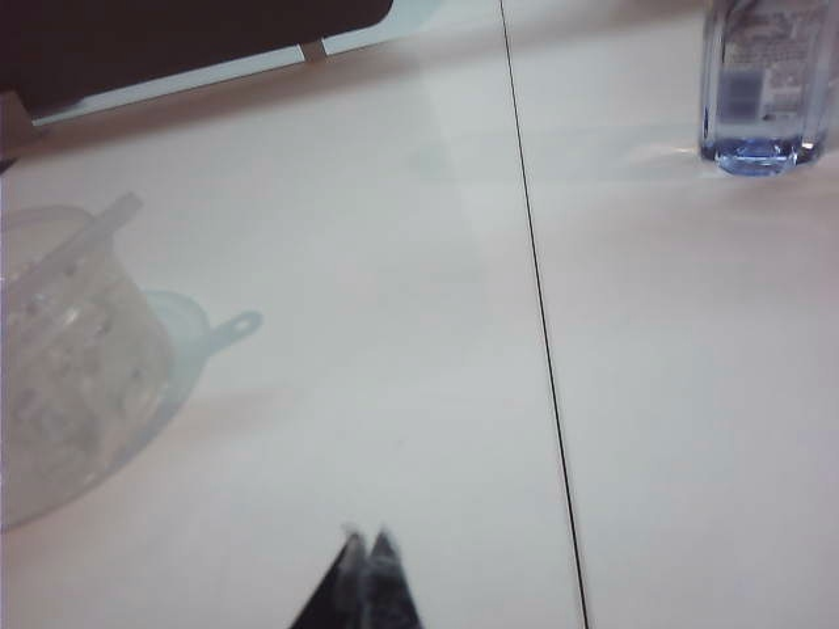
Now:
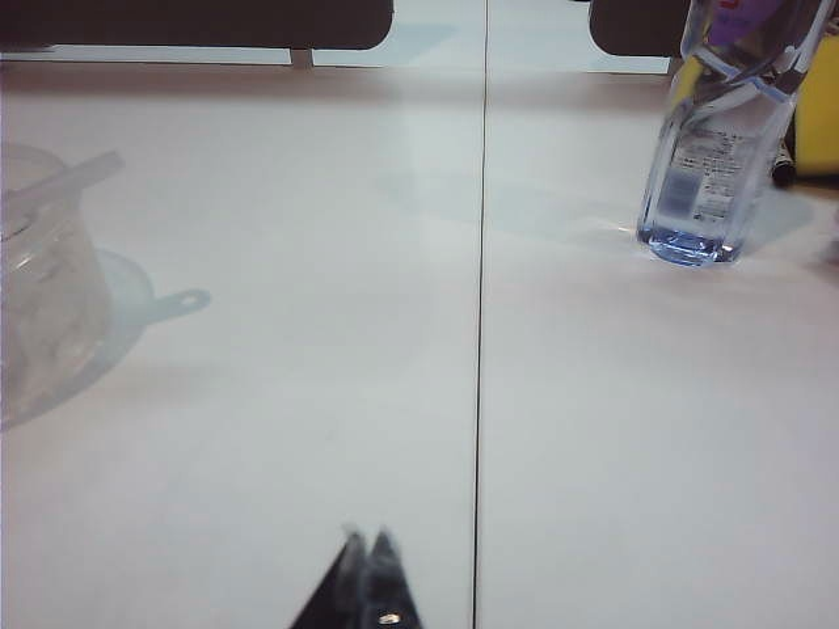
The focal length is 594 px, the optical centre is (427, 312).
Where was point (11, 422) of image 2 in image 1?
[96, 479]
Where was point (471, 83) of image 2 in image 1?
[489, 31]
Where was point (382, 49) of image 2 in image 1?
[391, 19]
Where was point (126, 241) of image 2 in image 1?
[176, 277]
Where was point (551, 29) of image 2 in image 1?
out of view
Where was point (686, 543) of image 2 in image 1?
[817, 497]
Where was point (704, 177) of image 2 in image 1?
[766, 70]
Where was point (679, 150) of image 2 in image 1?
[730, 46]
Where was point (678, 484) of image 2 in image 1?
[797, 429]
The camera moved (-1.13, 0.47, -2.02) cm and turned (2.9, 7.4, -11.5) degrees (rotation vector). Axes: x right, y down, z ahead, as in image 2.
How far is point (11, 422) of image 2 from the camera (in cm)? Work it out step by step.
In image 1: (96, 479)
Lens distortion: small
Without the rotation = (96, 479) rotated by (-2.9, -7.4, 11.5) degrees = (-52, 443)
Disparity in x = -52 - 11 = -63 px
Pixels from centre = -52 - 427 = -479 px
Depth = (focal length · move right - pixels from centre · move ahead) / disparity = (594 · (-1.13) - (-479) · (-2.02)) / (-63) = (-671.22 - 967.58) / (-63) = -1638.8 / (-63) = 26.0 cm
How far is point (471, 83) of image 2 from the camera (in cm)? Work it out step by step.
In image 1: (489, 31)
Lens distortion: small
Without the rotation = (489, 31) rotated by (-2.9, -7.4, 11.5) degrees = (462, 79)
Disparity in x = 462 - 471 = -9 px, too small to triangulate
Depth ≈ 61.4 cm
